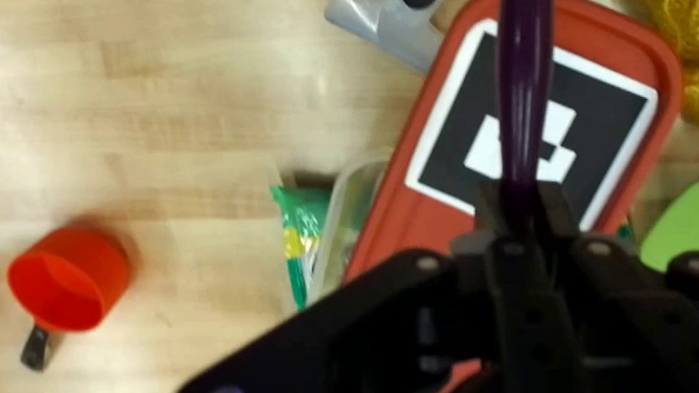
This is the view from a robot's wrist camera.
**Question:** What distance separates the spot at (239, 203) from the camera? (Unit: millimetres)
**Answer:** About 453 mm

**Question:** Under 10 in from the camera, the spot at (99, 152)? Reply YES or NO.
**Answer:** NO

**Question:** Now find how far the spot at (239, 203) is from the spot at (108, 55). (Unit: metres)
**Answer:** About 0.13 m

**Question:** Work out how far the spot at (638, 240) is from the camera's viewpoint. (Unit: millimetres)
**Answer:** About 423 mm

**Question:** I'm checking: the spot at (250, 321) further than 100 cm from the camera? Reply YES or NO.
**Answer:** NO

